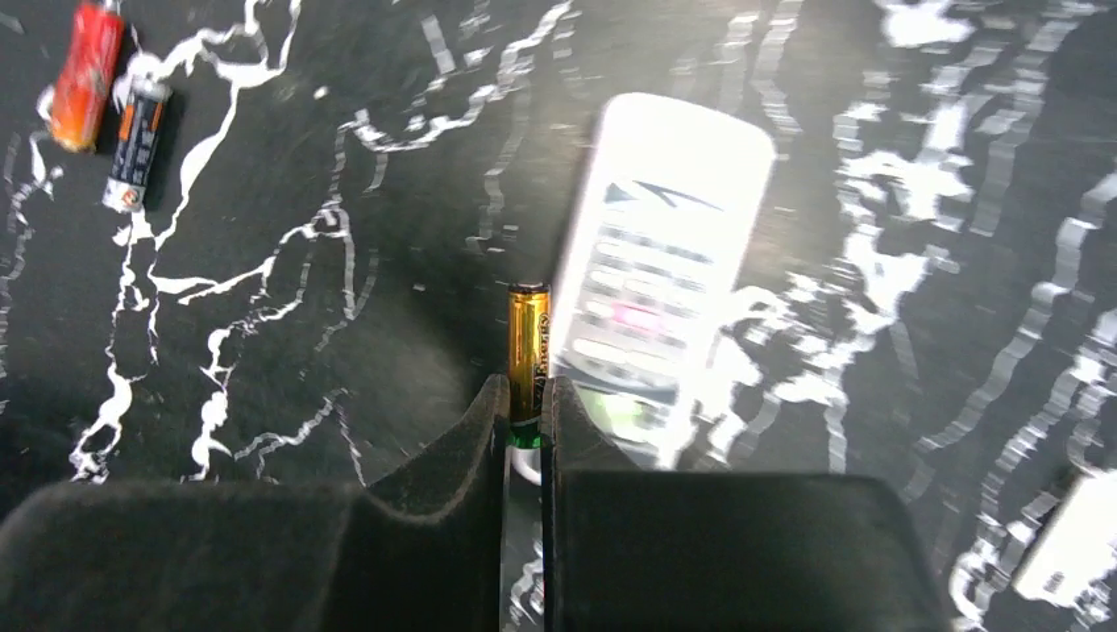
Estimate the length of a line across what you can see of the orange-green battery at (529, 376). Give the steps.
Actual span ≈ 3.9 cm
Endpoints: (529, 283), (529, 448)
Span in the image = 448 − 283 = 165 px
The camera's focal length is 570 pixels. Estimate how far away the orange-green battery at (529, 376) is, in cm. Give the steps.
Depth = focal length × actual span ÷ span in the image = 570 × 3.9 ÷ 165 = 13.5 cm
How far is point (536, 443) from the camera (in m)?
0.135
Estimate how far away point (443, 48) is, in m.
0.183
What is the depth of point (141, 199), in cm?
18.5
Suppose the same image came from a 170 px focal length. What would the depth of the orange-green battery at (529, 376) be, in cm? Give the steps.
Depth = focal length × actual span ÷ span in the image = 170 × 3.9 ÷ 165 = 4.0 cm
